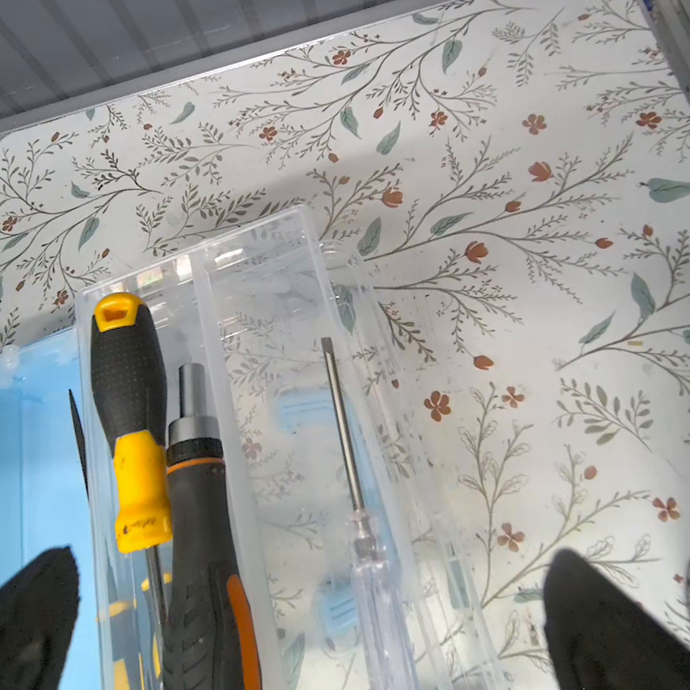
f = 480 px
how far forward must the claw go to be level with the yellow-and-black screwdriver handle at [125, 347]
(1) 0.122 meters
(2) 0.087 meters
1
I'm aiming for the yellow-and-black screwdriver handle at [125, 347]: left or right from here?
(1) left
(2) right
1
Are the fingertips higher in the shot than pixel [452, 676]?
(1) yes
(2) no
1
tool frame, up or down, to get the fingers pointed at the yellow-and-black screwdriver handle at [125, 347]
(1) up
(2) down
2
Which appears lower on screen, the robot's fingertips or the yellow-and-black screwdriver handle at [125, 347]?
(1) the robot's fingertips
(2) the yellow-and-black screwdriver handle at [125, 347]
1
